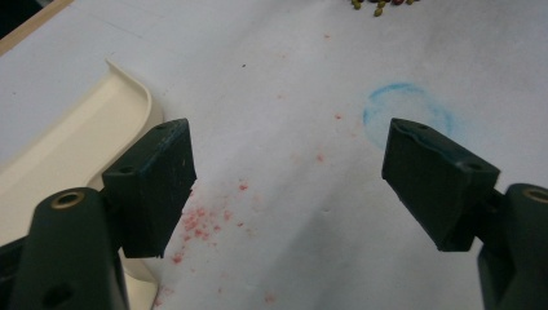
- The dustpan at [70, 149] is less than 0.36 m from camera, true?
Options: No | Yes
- Yes
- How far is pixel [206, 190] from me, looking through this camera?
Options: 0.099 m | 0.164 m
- 0.164 m
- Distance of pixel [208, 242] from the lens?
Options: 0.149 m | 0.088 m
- 0.149 m
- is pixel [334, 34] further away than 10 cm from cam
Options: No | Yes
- Yes
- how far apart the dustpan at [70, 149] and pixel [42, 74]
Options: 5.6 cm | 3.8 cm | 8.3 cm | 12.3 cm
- 12.3 cm
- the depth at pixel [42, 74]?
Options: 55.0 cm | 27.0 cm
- 27.0 cm
